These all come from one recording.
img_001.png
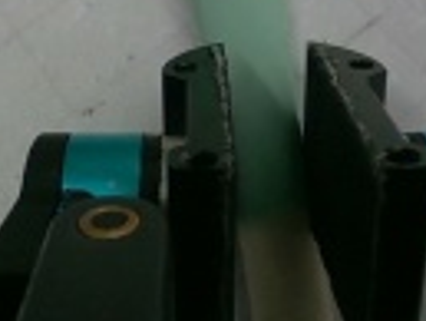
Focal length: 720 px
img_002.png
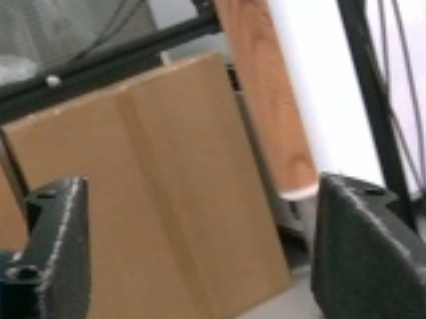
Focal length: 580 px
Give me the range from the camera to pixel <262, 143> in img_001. Around 9.3 cm
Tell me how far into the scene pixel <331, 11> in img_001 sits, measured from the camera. Around 11.4 cm
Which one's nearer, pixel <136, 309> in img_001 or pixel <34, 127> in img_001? Pixel <136, 309> in img_001
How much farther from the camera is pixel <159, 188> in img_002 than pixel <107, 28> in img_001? 176.9 cm
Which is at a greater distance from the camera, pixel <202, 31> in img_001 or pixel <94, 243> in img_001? Pixel <202, 31> in img_001
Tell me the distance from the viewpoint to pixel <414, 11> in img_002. Around 224.3 cm
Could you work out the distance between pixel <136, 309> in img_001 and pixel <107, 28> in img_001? Around 7.4 cm
